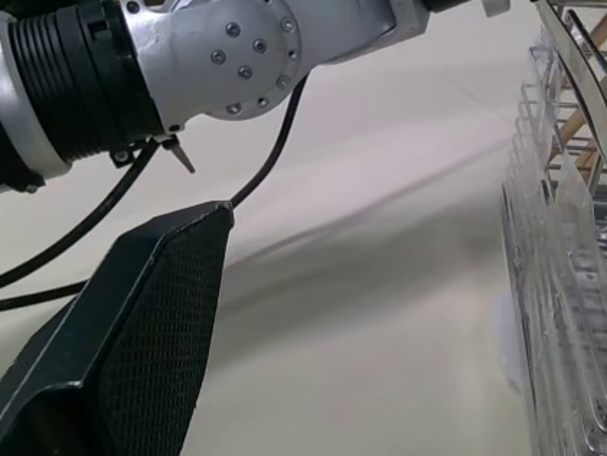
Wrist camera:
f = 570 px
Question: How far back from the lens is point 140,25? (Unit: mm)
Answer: 206 millimeters.

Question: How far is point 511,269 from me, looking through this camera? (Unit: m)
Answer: Estimated at 0.300 meters.

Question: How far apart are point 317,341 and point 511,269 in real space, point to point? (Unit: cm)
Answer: About 11.2 centimeters apart.

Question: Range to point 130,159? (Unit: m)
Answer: I'd say 0.240 meters.

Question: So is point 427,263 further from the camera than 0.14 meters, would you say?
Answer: yes

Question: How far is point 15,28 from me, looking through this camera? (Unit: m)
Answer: It's about 0.203 meters away.

